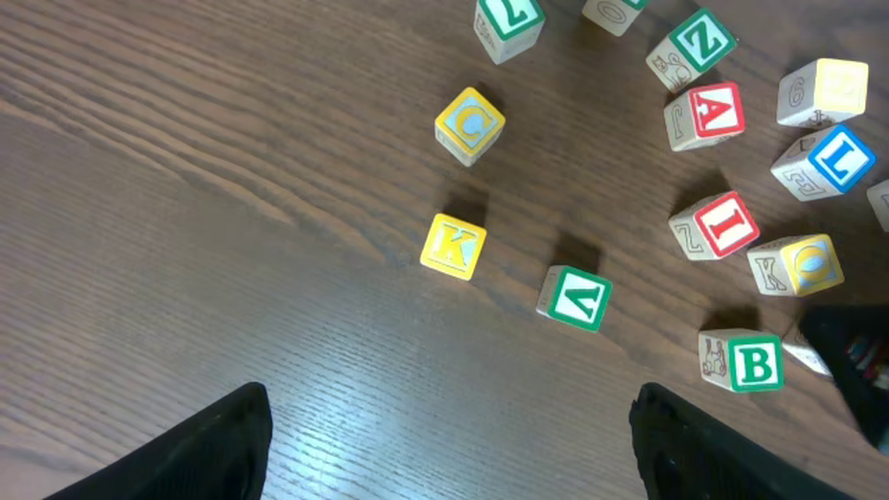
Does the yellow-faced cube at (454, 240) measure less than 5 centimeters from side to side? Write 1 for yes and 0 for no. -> 1
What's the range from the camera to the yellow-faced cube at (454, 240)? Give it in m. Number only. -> 0.250
